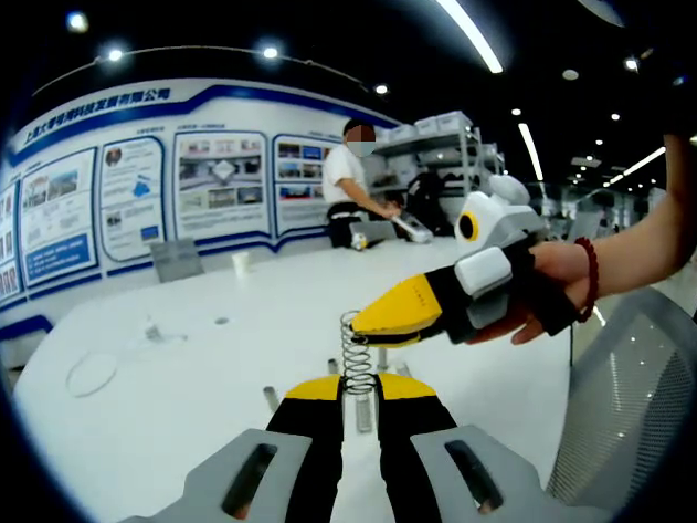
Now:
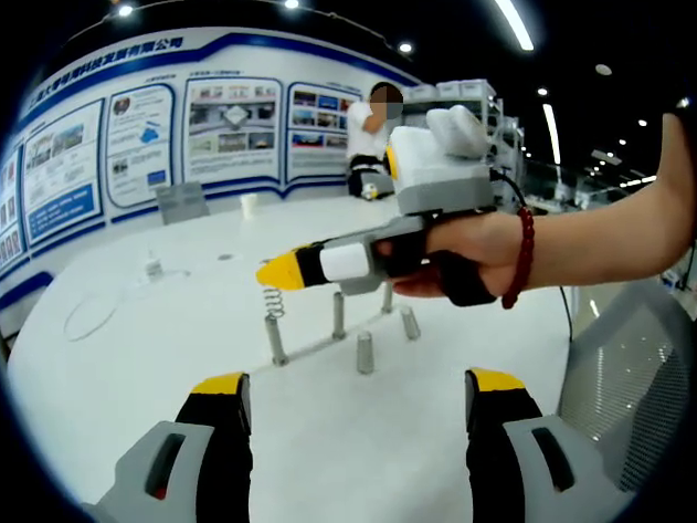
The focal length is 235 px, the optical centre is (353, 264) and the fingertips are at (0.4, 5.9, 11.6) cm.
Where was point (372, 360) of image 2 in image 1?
[371, 419]
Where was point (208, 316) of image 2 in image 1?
[209, 383]
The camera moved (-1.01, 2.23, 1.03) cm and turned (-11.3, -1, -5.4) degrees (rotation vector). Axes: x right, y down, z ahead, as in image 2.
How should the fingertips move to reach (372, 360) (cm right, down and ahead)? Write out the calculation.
Match in image 1: (371, 419)
Lens distortion: too large to triangulate
Estimated depth ≈ 22.7 cm
Right of the camera ≈ 2.0 cm
Down from the camera ≈ 9.9 cm
From the fingertips = (right, down, depth) − fingertips = (2.0, 9.9, 22.7) − (0.4, 5.9, 11.6) = (1.6, 4.0, 11.1) cm
Would the fingertips close on that exact spot? no
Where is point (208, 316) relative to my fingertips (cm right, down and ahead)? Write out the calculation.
Match in image 1: (209, 383)
Lens distortion: too large to triangulate
Estimated depth ≈ 27.8 cm
Right of the camera ≈ -20.3 cm
Down from the camera ≈ 7.4 cm
From the fingertips = (right, down, depth) − fingertips = (-20.3, 7.4, 27.8) − (0.4, 5.9, 11.6) = (-20.7, 1.5, 16.2) cm
Would the fingertips close on that exact spot? no
